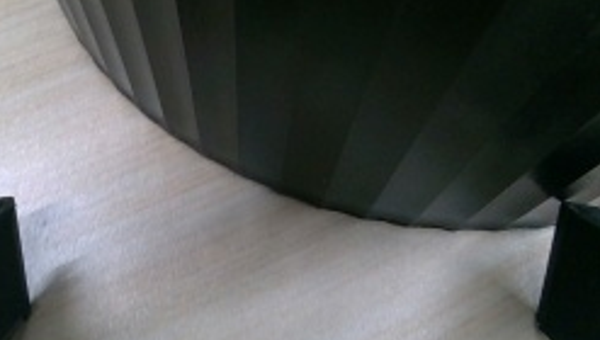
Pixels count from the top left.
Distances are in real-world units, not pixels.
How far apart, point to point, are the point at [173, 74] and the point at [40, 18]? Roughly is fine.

3 in

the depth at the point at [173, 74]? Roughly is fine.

3 in

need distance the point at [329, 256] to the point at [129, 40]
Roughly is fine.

2 in

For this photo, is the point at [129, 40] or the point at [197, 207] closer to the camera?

the point at [129, 40]

